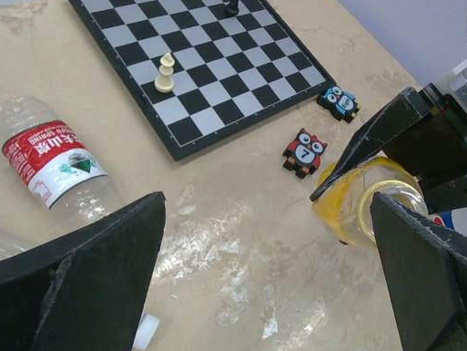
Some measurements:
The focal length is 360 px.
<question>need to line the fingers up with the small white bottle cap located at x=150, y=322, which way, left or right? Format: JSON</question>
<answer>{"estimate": "left"}</answer>
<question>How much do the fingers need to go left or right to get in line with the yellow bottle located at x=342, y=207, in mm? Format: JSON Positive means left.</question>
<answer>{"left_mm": -42}</answer>
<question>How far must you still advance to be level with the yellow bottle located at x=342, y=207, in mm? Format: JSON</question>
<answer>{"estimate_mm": 32}</answer>
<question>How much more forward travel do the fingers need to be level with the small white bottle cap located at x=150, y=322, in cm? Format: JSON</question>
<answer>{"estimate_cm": 1.5}</answer>
